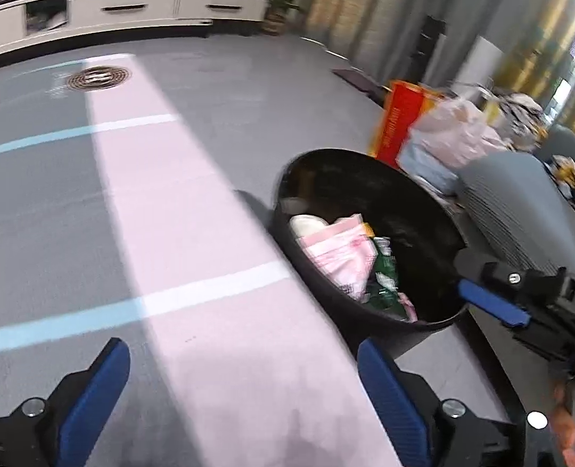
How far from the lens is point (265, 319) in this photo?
20.4 centimetres

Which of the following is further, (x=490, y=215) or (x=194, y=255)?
(x=490, y=215)

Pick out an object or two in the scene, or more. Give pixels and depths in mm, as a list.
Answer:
- grey fabric sofa (516, 211): 549 mm

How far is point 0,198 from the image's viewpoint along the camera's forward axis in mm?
189

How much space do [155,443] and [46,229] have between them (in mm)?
166

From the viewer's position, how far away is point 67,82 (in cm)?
31.9

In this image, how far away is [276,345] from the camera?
0.195m

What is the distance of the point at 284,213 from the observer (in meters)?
0.252

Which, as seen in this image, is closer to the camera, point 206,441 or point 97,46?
point 206,441

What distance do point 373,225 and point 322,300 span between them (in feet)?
0.736

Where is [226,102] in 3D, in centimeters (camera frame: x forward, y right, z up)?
(120.3, -22.7, 51.9)

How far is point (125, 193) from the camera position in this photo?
0.234 meters

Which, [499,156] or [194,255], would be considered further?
[499,156]

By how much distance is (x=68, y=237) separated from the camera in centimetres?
19.2

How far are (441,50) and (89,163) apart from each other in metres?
1.930

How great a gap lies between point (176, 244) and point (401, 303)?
237 mm

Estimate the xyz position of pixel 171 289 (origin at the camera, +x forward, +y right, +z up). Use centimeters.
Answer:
(19.6, -7.3, -3.5)

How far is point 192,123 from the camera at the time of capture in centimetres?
105.0
